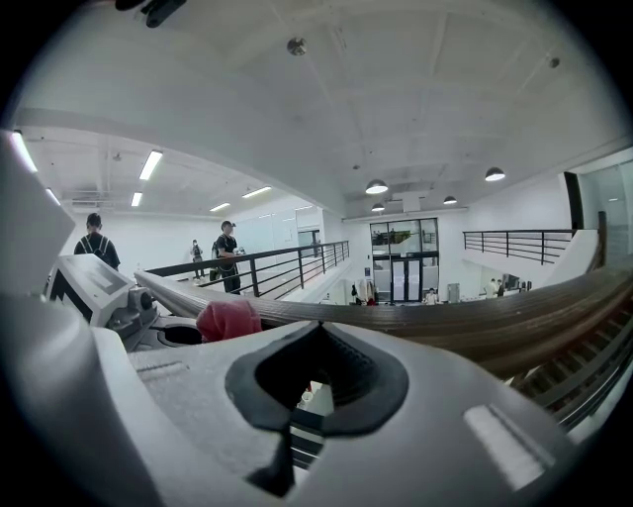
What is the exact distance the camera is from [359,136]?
3117mm

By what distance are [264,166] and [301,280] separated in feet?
7.060

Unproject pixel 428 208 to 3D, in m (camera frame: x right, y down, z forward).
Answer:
(5.078, -1.916, 6.110)

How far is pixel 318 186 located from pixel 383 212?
4375mm

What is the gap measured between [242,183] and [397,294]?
8760mm

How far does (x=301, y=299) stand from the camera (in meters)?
2.447

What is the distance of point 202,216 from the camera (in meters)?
5.452

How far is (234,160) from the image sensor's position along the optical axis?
1451 millimetres

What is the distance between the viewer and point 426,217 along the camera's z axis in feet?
20.475

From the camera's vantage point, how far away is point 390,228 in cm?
714.0

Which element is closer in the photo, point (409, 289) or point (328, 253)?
point (328, 253)

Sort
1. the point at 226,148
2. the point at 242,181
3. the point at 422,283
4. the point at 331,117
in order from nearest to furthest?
the point at 226,148 < the point at 331,117 < the point at 242,181 < the point at 422,283

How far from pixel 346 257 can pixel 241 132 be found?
21.239ft

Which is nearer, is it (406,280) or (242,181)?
(242,181)

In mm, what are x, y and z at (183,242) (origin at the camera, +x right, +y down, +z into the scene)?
(-5733, -269, 4857)

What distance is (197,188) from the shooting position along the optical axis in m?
4.494

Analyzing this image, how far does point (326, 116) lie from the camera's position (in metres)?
2.486
